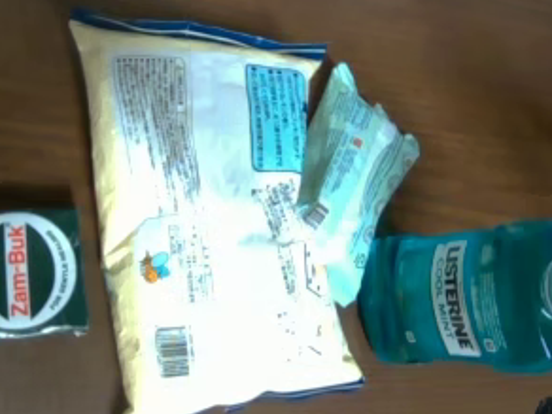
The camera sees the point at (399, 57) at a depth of 435 mm.
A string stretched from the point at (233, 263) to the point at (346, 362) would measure 83 mm.
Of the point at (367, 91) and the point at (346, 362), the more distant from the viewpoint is the point at (367, 91).
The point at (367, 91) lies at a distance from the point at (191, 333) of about 209 mm.
